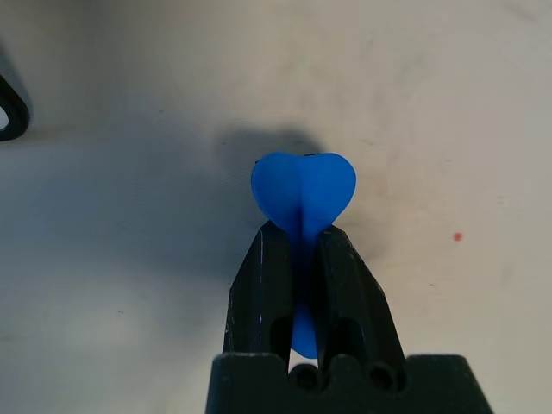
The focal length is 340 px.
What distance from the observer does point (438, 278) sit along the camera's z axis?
146 millimetres

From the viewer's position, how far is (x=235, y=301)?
8.8 cm

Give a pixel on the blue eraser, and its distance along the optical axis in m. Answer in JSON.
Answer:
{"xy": [302, 185], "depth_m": 0.111}

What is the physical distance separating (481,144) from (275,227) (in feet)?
0.292

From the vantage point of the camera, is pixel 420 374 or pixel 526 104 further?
pixel 526 104

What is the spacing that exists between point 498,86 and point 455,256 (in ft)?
0.226

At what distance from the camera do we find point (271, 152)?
135mm

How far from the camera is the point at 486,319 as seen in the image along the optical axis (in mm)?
150

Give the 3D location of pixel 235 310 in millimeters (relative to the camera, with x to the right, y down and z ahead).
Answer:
(-9, 26, 85)

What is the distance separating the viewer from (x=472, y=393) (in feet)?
0.197

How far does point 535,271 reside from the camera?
142 millimetres

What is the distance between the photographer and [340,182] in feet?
0.368

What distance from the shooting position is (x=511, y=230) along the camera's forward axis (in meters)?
0.138

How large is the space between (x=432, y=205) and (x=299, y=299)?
0.069m

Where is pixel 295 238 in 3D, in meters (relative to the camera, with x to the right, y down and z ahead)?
(0.008, 0.010, 0.112)

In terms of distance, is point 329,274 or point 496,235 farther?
point 496,235

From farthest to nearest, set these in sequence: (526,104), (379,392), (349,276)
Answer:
(526,104), (349,276), (379,392)
